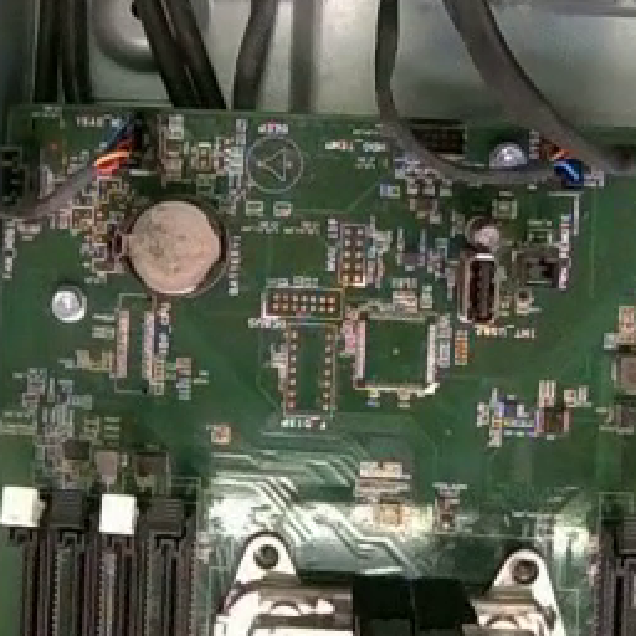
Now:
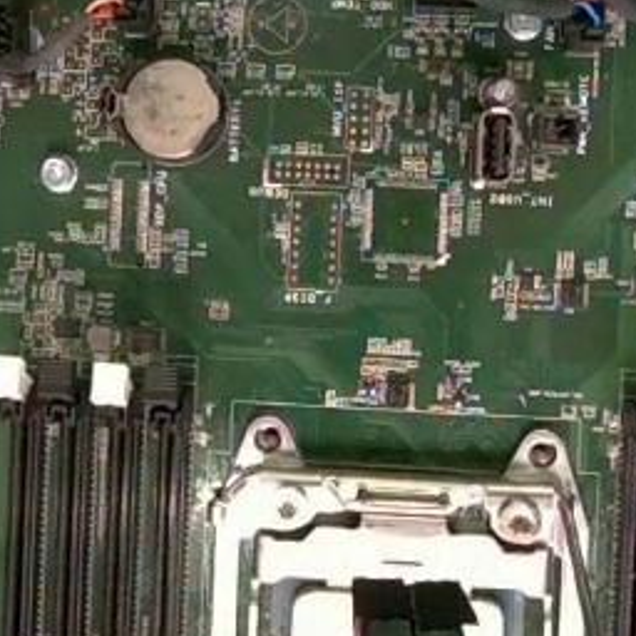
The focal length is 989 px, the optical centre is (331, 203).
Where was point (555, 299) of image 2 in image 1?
[537, 426]
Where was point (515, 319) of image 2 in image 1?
[499, 444]
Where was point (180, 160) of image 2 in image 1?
[183, 295]
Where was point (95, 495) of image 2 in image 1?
[103, 616]
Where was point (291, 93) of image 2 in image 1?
[288, 230]
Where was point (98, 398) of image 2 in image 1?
[106, 527]
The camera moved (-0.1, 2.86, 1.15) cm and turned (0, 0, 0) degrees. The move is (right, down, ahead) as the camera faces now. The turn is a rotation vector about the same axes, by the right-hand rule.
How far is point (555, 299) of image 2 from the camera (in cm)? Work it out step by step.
In image 1: (537, 426)
Lens distortion: small
Without the rotation = (537, 426) rotated by (0, 0, 0) degrees = (537, 426)
Disparity in y = 426 - 299 = 127 px
Pixels from centre = 426 - 203 = 223 px
Depth = (focal length × move down - pixels from centre × move ahead) / disparity = (989 × 2.86 - 223 × 1.15) / 127 = (2828.54 - 256.45) / 127 = 2572.09 / 127 = 20.3 cm
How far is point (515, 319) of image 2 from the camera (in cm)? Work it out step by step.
In image 1: (499, 444)
Lens distortion: small
Without the rotation = (499, 444) rotated by (0, 0, 0) degrees = (499, 444)
Disparity in y = 444 - 319 = 125 px
Pixels from centre = 444 - 203 = 241 px
Depth = (focal length × move down - pixels from centre × move ahead) / disparity = (989 × 2.86 - 241 × 1.15) / 125 = (2828.54 - 277.15) / 125 = 2551.39 / 125 = 20.4 cm
